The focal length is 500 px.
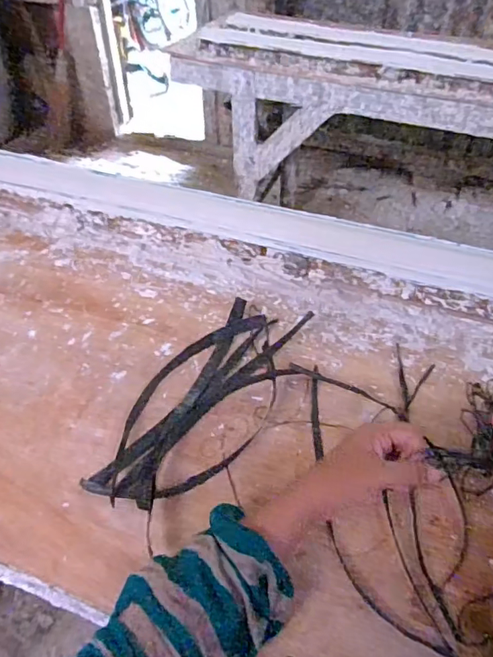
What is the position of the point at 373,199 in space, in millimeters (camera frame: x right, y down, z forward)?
(608, -618, 2409)

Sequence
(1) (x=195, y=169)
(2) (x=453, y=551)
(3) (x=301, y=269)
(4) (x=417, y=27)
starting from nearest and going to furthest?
(2) (x=453, y=551), (3) (x=301, y=269), (4) (x=417, y=27), (1) (x=195, y=169)

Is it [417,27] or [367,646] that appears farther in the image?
[417,27]

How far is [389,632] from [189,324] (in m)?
0.41

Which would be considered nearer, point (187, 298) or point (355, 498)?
point (355, 498)

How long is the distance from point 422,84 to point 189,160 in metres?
1.51

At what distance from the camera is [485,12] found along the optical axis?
1940mm

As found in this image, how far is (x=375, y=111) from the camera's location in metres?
1.39

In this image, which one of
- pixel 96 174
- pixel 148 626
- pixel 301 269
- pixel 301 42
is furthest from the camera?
pixel 301 42

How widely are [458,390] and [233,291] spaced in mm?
318

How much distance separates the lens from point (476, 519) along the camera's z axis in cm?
47.4

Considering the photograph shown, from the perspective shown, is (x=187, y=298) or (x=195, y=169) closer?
(x=187, y=298)

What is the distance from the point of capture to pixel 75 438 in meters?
0.53

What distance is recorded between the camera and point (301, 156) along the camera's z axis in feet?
8.81

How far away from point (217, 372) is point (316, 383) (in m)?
0.12

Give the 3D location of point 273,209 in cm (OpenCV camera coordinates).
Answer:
(4.2, -18.6, 78.1)

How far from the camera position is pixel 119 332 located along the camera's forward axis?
647 millimetres

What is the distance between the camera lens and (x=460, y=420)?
21.27 inches

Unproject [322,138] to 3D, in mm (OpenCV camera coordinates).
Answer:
(389, -981, 2584)

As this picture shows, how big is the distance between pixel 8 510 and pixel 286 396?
30.7 centimetres

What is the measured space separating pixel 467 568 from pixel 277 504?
176mm

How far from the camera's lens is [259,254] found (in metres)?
0.75

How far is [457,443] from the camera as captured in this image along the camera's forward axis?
0.53m
